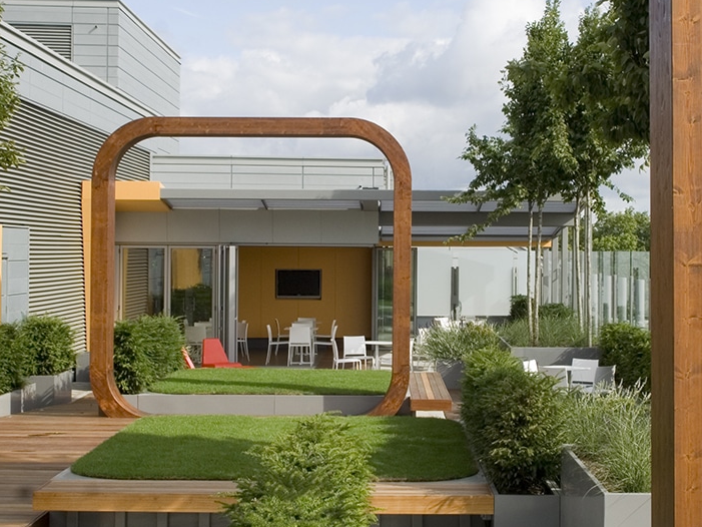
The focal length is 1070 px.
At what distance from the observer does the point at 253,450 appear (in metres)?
6.39

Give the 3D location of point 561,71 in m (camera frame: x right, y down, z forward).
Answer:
(1.62, -1.48, 8.23)

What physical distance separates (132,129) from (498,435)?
614 centimetres

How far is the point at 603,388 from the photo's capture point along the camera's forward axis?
990cm

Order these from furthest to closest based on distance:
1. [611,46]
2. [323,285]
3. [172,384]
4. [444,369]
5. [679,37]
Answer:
[323,285], [444,369], [172,384], [611,46], [679,37]

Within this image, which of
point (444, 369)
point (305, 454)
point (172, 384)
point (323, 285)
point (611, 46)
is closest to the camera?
point (305, 454)

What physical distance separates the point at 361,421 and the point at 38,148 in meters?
8.10

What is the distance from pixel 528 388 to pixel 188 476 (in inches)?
104

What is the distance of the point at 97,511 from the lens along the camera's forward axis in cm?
793

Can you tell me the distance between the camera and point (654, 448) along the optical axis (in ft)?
13.3

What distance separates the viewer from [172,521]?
814cm

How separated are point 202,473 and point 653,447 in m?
4.88

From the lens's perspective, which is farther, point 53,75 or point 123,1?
point 123,1

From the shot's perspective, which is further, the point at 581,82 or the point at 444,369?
the point at 444,369

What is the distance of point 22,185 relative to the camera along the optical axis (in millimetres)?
16066

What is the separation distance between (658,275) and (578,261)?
644 inches

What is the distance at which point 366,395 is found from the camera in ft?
43.6

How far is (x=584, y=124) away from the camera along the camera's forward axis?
16.3 meters

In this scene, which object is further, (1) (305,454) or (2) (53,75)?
(2) (53,75)

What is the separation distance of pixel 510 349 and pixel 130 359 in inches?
213

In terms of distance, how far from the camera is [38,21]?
28256 mm

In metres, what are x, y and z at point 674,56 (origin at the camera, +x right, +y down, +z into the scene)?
(1.15, -0.74, 3.79)

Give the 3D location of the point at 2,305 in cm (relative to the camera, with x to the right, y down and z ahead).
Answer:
(-480, 57, 1475)
